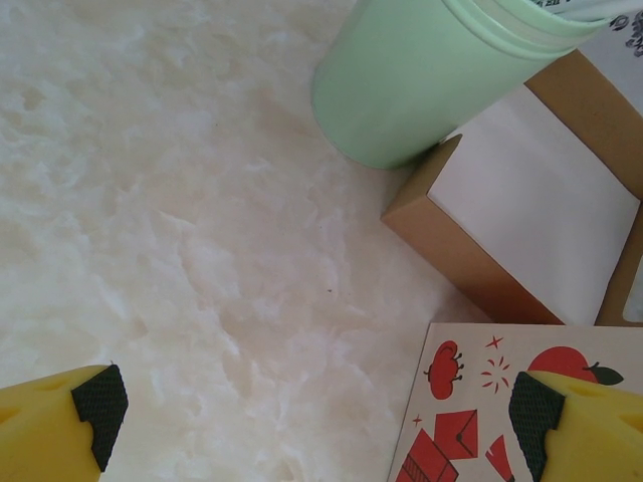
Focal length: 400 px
If the left and right halves of the photo were swapped, would the part of the box near (x=532, y=222) end up in the left half?
[A] yes
[B] no
=> A
Would shoving the holder near (x=422, y=81) rightward bring it closer to the middle of the picture?
[A] no
[B] yes
=> A
Which side of the image centre has room free of the holder near (x=422, y=81), left or right?
[A] left
[B] right
=> A
